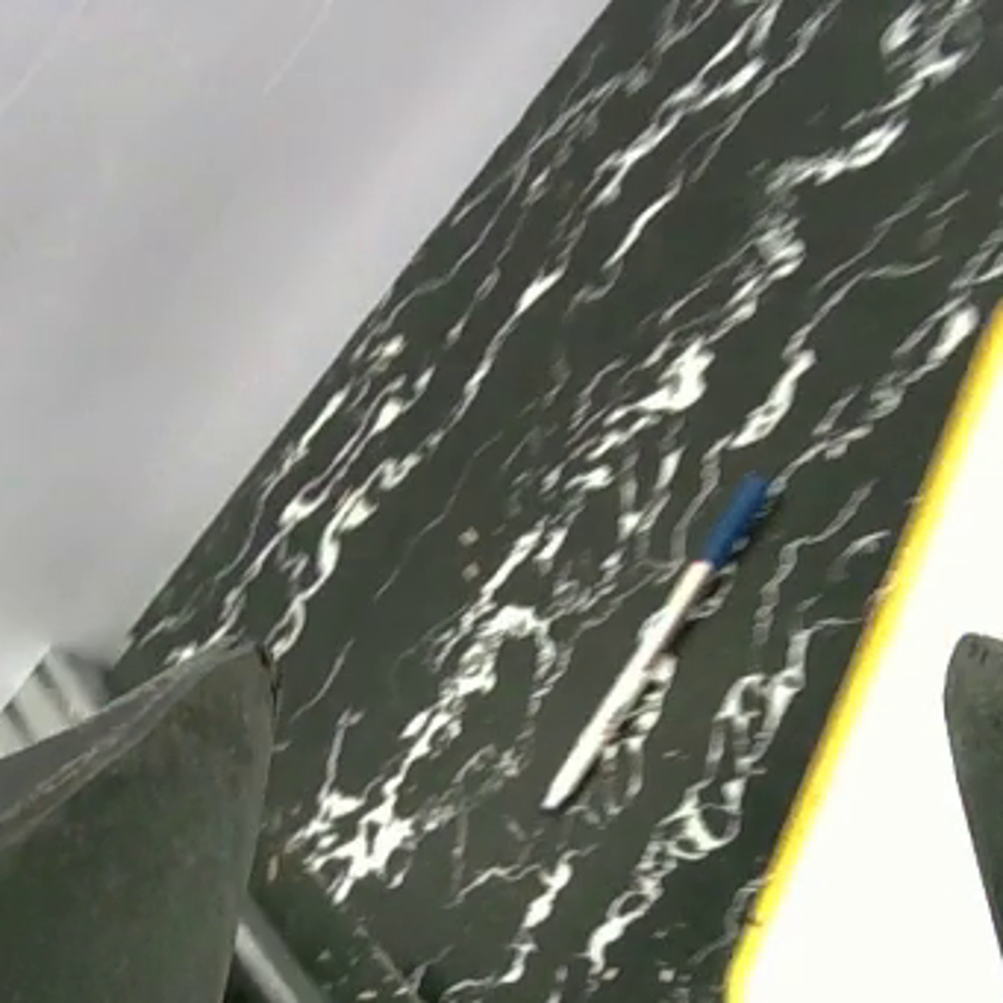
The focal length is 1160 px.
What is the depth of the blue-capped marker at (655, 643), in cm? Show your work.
Actual size ≈ 16.8 cm
Opposite edges: (544, 807), (765, 481)
Size in pixels = sqrt((765 - 544)^2 + (807 - 481)^2) = 394 px
Distance = focal length * actual size / size in pixels = 1160 * 16.8 / 394 = 49.5 cm
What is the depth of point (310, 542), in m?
0.638
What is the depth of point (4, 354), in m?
0.617
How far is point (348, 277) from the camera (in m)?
0.725
